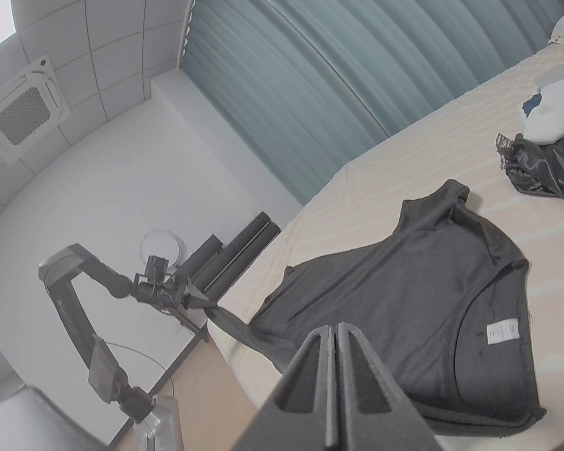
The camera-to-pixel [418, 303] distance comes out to 24 cm.
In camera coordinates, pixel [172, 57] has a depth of 243 cm.
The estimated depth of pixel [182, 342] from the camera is 239 cm.
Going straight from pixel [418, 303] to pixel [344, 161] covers 193 cm.
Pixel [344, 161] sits 199 cm from the camera.
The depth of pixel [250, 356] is 48 cm.
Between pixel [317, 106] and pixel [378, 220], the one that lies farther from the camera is pixel [317, 106].
